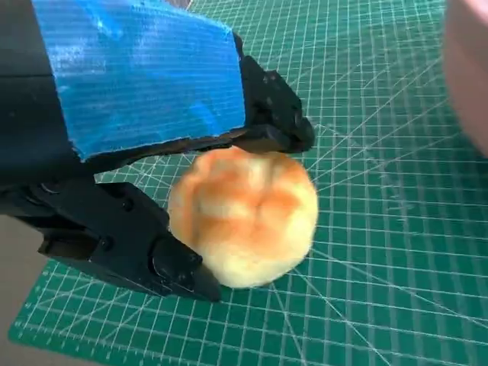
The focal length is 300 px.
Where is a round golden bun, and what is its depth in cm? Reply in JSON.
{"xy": [244, 217], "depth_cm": 13.2}
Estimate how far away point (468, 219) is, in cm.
15.1
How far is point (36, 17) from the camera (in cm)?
4.7
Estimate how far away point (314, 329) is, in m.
0.14
